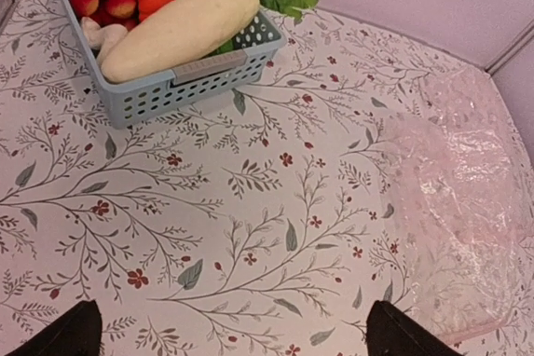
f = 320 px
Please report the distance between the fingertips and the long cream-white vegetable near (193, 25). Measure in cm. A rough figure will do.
26 centimetres
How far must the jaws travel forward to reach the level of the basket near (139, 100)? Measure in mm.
229 millimetres
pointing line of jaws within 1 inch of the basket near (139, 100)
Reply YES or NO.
NO
